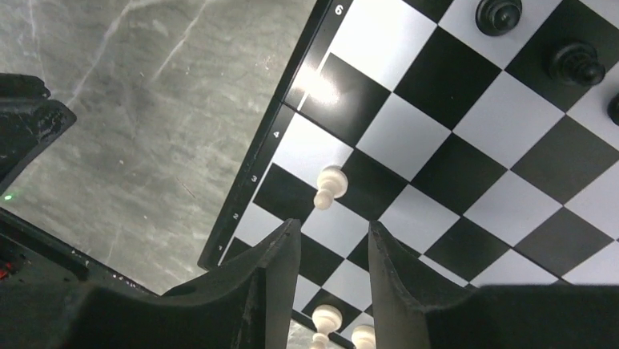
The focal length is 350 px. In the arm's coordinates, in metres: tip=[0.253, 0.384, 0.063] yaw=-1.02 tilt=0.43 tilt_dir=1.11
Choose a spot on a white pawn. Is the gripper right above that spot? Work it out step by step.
White pawn: pixel (333, 183)
Going straight down, the gripper lands at: (350, 188)
Gap right in the image ≈ -0.008 m
Gap up in the image ≈ 0.002 m
Image right, in the arm's axes = (cos(yaw), sin(yaw)) = (cos(-1.02), sin(-1.02)) = (0.523, -0.852)
Image up, in the arm's axes = (-sin(yaw), cos(yaw)) = (0.852, 0.523)
Move = gap right × image right + gap up × image up = -0.008 × (0.523, -0.852) + 0.002 × (0.852, 0.523) = (-0.002, 0.008) m
Goal = tip + move = (0.253, 0.384) + (-0.002, 0.008) = (0.251, 0.392) m
Length of the move = √((-0.002)² + 0.008²) = 0.008 m
Lined up (within 0.02 m)? 0.008 < 0.02, so yes
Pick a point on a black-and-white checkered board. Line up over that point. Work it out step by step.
Black-and-white checkered board: pixel (522, 192)
Going straight down, the gripper lands at: (350, 188)
Gap right in the image ≈ 0.081 m
Gap up in the image ≈ 0.006 m
Image right, in the arm's axes = (cos(yaw), sin(yaw)) = (cos(-1.02), sin(-1.02)) = (0.523, -0.852)
Image up, in the arm's axes = (-sin(yaw), cos(yaw)) = (0.852, 0.523)
Move = gap right × image right + gap up × image up = 0.081 × (0.523, -0.852) + 0.006 × (0.852, 0.523) = (0.047, -0.066) m
Goal = tip + move = (0.253, 0.384) + (0.047, -0.066) = (0.300, 0.318) m
Length of the move = √(0.047² + (-0.066)²) = 0.081 m
Lined up before moving (within 0.02 m)? 0.081 ≥ 0.02, so no
